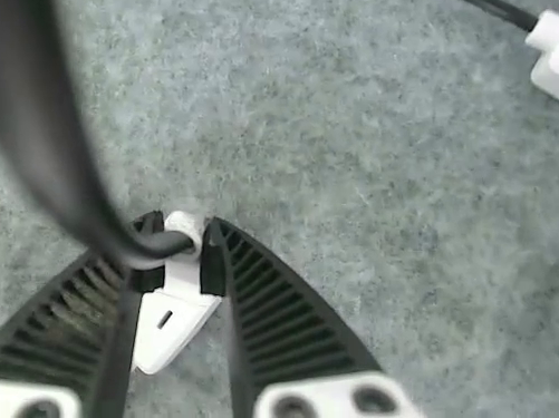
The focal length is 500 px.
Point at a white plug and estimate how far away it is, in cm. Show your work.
Position in the image: (545, 38)
Edge pixels: (544, 12), (544, 90)
Apparent span = 90 - 12 = 78 px
Real span ≈ 2.5 cm
Distance from the camera = focal length × real span / apparent span = 500 × 2.5 / 78 = 16.0 cm
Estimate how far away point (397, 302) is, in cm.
16.7
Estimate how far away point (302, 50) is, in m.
0.188
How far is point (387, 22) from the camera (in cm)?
18.3
